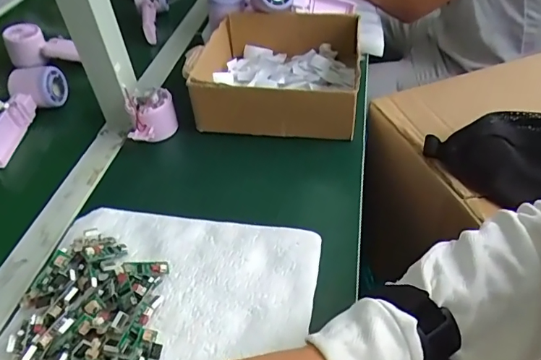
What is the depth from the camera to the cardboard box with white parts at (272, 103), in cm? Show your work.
Edge pixels: (186, 78), (360, 77)
Actual size across the view ≈ 23.9 cm
Size in pixels = sqrt((360 - 186)^2 + (78 - 77)^2) = 174 px
Focal length ≈ 450 px
Depth = focal length * actual size / size in pixels = 450 * 23.9 / 174 = 61.8 cm
